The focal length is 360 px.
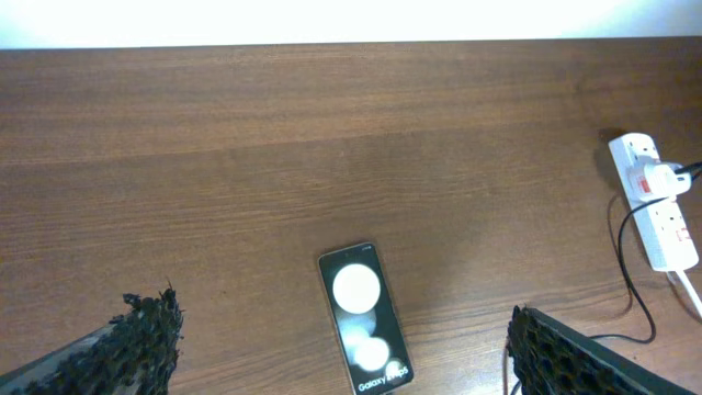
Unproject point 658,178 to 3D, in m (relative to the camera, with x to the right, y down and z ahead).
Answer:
(0.425, -0.028, 0.487)

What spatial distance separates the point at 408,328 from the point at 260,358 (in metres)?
0.172

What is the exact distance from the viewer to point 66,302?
0.361 m

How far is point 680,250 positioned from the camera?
1.655 ft

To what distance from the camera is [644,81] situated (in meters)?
0.619

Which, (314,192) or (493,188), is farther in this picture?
(493,188)

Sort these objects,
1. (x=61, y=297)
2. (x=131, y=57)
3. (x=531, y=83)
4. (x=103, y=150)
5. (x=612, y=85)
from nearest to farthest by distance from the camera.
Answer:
(x=61, y=297) < (x=103, y=150) < (x=131, y=57) < (x=531, y=83) < (x=612, y=85)

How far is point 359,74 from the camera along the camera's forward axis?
19.81 inches

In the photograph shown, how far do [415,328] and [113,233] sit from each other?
35.9 centimetres

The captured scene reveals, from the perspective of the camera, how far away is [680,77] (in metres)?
0.641

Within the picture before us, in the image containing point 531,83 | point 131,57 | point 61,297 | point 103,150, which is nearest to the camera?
point 61,297

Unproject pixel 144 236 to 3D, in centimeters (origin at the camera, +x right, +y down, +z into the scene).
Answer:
(-22.9, 4.2, 39.2)

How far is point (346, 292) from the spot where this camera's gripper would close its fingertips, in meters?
0.329

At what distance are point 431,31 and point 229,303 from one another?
462 millimetres

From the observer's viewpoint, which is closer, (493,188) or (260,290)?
(260,290)

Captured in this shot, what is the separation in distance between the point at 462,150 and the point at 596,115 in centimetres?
26.0

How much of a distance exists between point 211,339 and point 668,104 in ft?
2.648

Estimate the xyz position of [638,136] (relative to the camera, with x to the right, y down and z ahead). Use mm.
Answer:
(443, -95, 543)

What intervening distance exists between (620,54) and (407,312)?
60.0 cm

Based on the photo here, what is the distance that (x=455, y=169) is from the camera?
1.621 feet

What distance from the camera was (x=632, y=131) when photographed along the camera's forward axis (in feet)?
1.909

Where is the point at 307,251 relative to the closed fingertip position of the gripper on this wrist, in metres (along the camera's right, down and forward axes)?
(-0.051, 0.030, 0.329)

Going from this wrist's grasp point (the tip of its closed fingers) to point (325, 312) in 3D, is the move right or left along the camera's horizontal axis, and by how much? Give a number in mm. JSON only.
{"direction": "left", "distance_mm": 29}

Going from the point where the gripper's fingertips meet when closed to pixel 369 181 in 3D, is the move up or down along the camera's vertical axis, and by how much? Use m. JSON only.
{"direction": "up", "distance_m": 0.055}

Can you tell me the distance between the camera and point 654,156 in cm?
54.2

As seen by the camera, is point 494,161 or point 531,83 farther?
point 531,83

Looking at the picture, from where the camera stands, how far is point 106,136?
411mm
